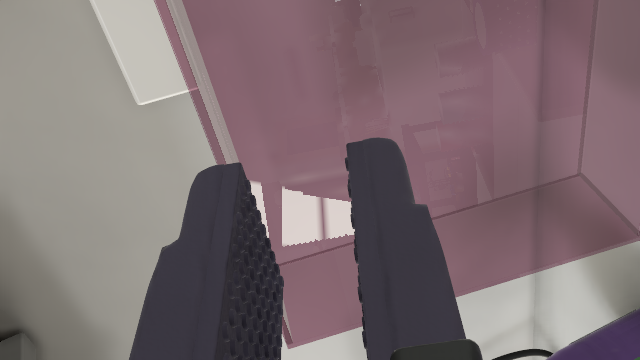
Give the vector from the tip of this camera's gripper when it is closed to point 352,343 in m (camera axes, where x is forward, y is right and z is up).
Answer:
(0.329, 0.027, -0.118)

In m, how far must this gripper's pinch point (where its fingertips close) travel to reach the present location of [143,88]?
0.11

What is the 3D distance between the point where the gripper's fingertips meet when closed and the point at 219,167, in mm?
25

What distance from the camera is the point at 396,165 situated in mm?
109

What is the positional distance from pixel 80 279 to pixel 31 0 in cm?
15.6

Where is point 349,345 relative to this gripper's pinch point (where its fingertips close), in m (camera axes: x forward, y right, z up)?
(0.329, 0.025, -0.119)

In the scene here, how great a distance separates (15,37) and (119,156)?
0.245 ft

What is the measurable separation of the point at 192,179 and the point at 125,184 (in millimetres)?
35

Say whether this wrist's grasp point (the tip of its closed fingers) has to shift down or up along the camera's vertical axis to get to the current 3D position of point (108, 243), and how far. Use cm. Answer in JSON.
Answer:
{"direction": "down", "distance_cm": 2.7}

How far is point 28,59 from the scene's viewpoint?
0.26m

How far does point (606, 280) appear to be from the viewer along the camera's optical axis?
0.41 meters

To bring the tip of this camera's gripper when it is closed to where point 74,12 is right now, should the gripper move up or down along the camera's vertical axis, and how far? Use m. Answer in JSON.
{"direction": "up", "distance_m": 0.082}

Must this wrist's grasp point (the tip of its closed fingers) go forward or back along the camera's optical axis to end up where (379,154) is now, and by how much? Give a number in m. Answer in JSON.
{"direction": "back", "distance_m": 0.019}

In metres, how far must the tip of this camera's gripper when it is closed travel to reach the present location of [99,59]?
0.19

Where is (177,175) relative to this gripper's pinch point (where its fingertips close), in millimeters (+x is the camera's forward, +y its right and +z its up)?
(193, -76, 11)

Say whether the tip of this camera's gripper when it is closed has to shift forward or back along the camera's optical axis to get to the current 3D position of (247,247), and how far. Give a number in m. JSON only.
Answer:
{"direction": "back", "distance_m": 0.018}

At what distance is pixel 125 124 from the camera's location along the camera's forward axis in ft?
0.98

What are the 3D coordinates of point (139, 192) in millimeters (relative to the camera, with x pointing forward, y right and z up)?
(321, -97, -7)

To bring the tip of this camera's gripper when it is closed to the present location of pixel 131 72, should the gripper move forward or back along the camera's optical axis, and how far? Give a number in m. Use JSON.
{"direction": "forward", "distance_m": 0.080}

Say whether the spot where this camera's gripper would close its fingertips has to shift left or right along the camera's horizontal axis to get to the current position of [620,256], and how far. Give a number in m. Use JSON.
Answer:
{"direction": "right", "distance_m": 0.195}
